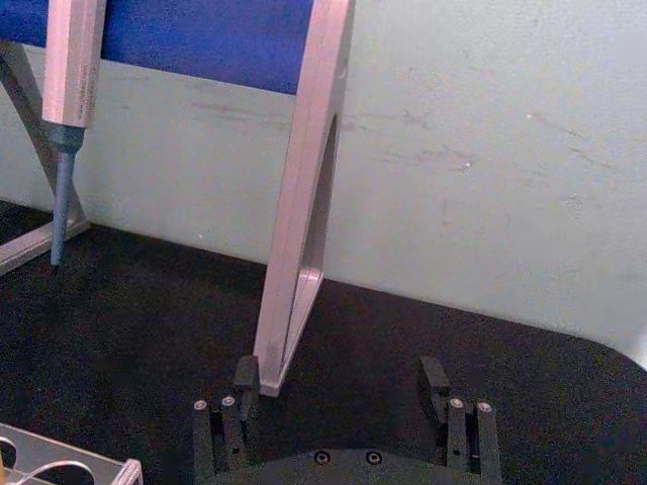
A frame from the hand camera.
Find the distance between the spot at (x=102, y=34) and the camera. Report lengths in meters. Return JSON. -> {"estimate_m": 0.252}
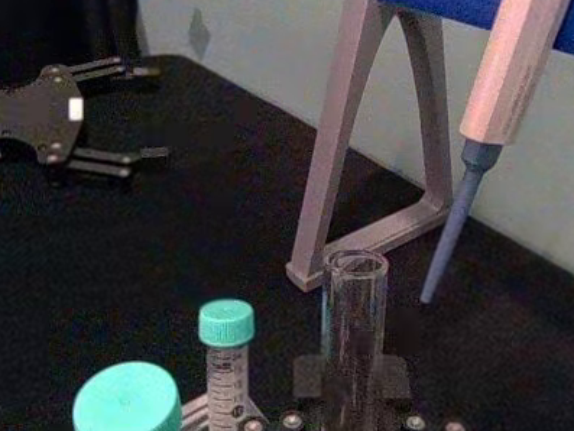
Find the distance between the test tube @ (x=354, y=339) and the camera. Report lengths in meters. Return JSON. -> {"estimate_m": 0.140}
